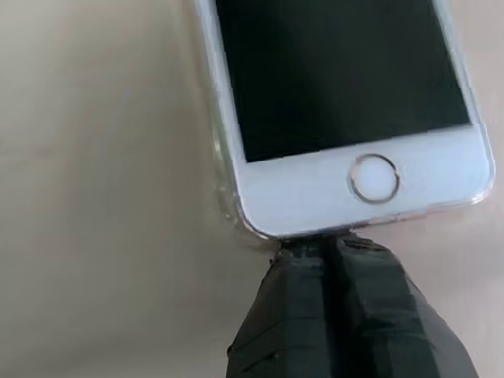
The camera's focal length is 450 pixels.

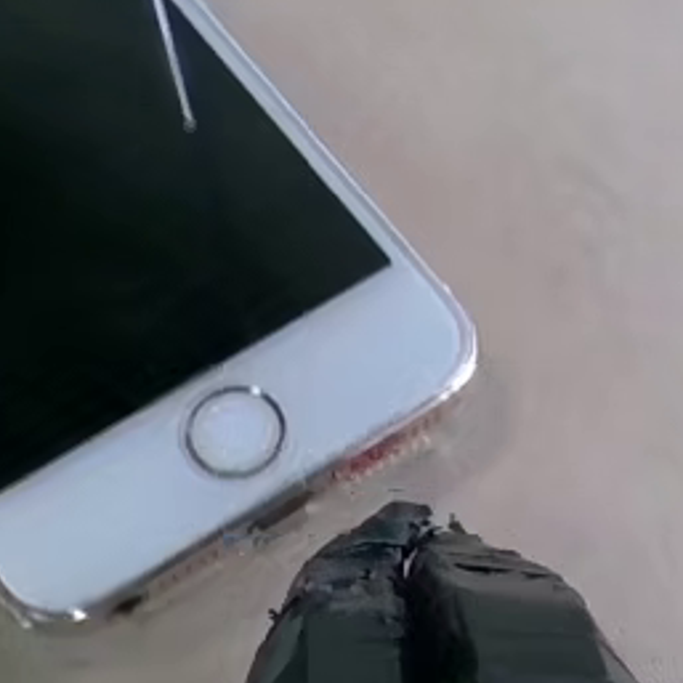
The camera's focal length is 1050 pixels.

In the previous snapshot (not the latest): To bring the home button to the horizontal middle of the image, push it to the left.
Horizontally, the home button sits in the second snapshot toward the left.
